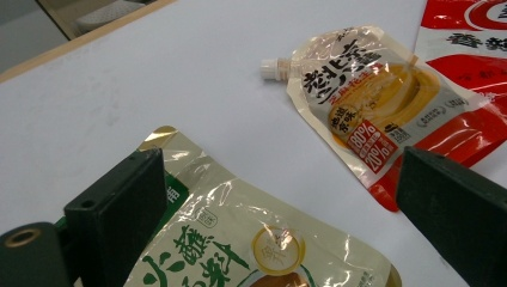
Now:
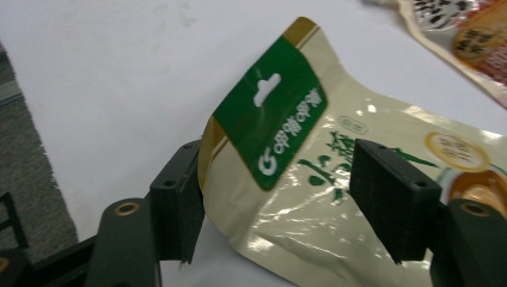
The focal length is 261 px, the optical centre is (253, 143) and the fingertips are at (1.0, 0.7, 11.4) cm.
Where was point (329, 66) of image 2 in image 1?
[195, 160]
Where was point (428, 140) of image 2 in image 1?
[257, 237]
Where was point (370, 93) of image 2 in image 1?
[233, 182]
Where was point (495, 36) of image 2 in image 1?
[357, 115]
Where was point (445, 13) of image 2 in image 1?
[330, 87]
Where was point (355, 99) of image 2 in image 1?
[218, 188]
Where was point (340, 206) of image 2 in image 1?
out of view
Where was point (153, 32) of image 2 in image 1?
[83, 135]
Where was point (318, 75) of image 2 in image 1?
[177, 174]
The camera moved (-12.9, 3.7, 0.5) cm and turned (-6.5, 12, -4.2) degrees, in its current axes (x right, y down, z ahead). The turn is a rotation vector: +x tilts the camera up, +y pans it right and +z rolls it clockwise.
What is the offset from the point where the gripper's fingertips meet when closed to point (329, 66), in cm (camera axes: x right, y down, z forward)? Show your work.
In image 1: (195, 160)
Lens distortion: small
Corrected for the turn = (195, 160) rotated by (6.5, -12, 4.2) degrees = (134, 124)
Parallax in x = 134 − 329 = -195 px
Pixels from centre = 134 − 253 = -119 px
Depth = (focal length × move right − pixels from centre × move ahead) ÷ parallax = (261 × (-12.9) − (-119) × 0.5) ÷ (-195) = (-3366.9 − (-59.5)) ÷ (-195) = -3307.4 ÷ (-195) = 17.0 cm
Right of the camera = (x − centre x) × depth ÷ focal length = (329 − 253) × 17.0 ÷ 261 = 5.0 cm
Down from the camera = (y − centre y) × depth ÷ focal length = (66 − 143) × 17.0 ÷ 261 = -5.0 cm
From the fingertips = (right, down, depth) − fingertips = (5.0, -5.0, 17.0) − (1.0, 0.7, 11.4) = (4.0, -5.7, 5.6) cm
Between the fingers? no
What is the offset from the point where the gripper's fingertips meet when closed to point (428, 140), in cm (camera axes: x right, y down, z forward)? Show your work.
In image 1: (257, 237)
Lens distortion: small
Corrected for the turn = (257, 237) rotated by (6.5, -12, 4.2) degrees = (197, 204)
Parallax in x = 197 − 428 = -231 px
Pixels from centre = 197 − 253 = -56 px
Depth = (focal length × move right − pixels from centre × move ahead) ÷ parallax = (261 × (-12.9) − (-56) × 0.5) ÷ (-231) = (-3366.9 − (-28)) ÷ (-231) = -3338.9 ÷ (-231) = 14.5 cm
Right of the camera = (x − centre x) × depth ÷ focal length = (428 − 253) × 14.5 ÷ 261 = 9.7 cm
Down from the camera = (y − centre y) × depth ÷ focal length = (140 − 143) × 14.5 ÷ 261 = -0.2 cm
From the fingertips = (right, down, depth) − fingertips = (9.7, -0.2, 14.5) − (1.0, 0.7, 11.4) = (8.7, -0.9, 3.1) cm
Between the fingers? no
